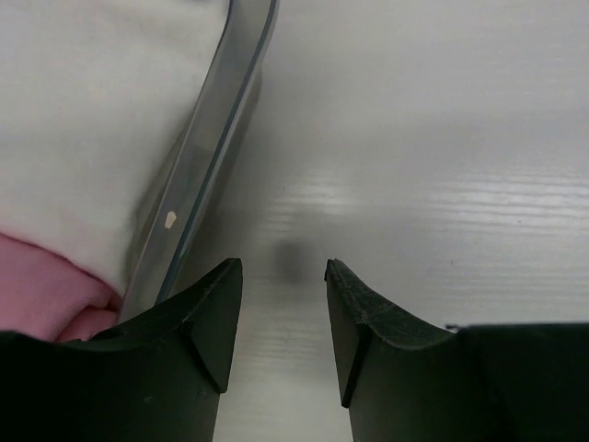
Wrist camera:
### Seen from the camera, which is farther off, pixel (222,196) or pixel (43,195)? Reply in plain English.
I'd go with pixel (222,196).

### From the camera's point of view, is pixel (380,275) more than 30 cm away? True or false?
false

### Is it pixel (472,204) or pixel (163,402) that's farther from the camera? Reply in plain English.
Pixel (472,204) is more distant.

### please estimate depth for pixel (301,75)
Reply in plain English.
Close to 16.6 cm.

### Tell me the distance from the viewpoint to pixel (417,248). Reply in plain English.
16.4 cm or so.

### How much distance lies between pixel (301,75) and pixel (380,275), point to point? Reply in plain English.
About 10.0 cm apart.

